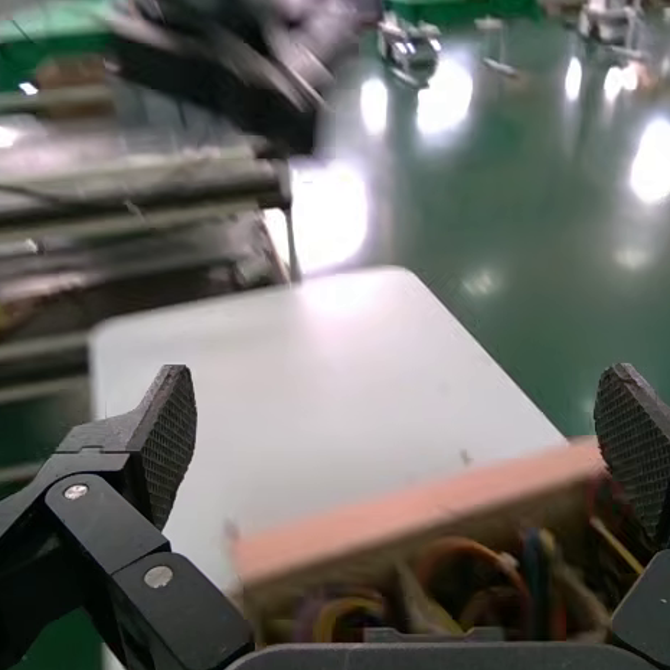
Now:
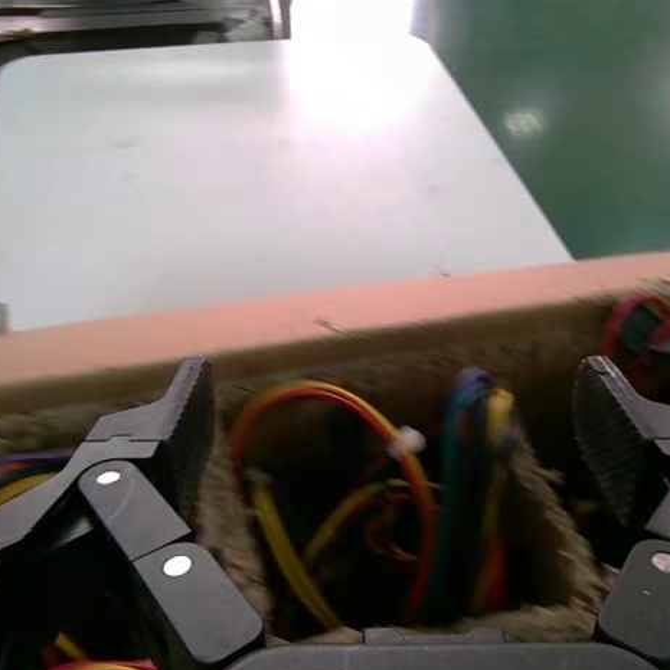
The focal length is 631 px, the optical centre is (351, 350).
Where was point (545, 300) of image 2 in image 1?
[542, 477]
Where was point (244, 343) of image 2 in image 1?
[387, 526]
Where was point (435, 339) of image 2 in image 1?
[488, 509]
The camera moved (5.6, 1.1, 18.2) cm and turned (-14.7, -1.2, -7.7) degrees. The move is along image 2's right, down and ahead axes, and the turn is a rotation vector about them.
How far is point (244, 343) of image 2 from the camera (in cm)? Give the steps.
Same point in image 1: (387, 526)
Lens distortion: small
With the camera's turn undone = (387, 526) rotated by (14.7, 1.2, 7.7) degrees = (386, 364)
Shift in x = 386 - 244 = 142 px
Pixels from centre = 386 - 351 = 35 px
Depth = (focal length · move right - pixels from centre · move ahead) / shift = (631 · 5.6 - 35 · 18.2) / 142 = (3533.6 - 637) / 142 = 2896.6 / 142 = 20.4 cm
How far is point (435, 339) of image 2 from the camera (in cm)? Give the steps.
Same point in image 1: (488, 509)
Lens distortion: small
With the camera's turn undone = (488, 509) rotated by (14.7, 1.2, 7.7) degrees = (486, 362)
Shift in x = 486 - 435 = 51 px
Pixels from centre = 486 - 351 = 135 px
Depth = (focal length · move right - pixels from centre · move ahead) / shift = (631 · 5.6 - 135 · 18.2) / 51 = (3533.6 - 2457) / 51 = 1076.6 / 51 = 21.1 cm
